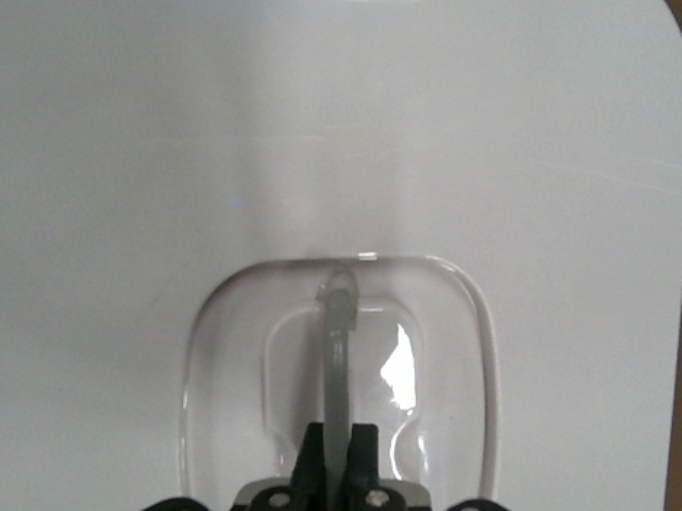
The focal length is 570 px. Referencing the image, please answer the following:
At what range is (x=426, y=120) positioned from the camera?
0.169 metres

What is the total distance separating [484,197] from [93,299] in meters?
0.119

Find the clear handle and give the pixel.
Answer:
[341, 344]

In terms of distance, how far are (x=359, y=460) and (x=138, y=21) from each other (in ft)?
0.425

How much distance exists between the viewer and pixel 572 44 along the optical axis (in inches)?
6.75

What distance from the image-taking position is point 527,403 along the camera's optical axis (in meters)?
0.184

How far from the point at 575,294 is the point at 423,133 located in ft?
0.241

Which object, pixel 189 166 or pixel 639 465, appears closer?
pixel 189 166

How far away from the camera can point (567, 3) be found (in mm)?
169

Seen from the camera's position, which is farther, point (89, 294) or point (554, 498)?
point (554, 498)

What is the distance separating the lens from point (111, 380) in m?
0.166

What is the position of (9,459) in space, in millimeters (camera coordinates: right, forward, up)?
(-95, 166, -58)

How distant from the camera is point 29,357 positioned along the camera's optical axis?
0.162 m

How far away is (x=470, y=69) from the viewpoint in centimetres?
16.9

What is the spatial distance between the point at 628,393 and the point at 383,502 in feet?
0.378

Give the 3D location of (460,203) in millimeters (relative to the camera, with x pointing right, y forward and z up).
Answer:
(37, 174, 16)

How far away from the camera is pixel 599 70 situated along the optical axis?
173 millimetres
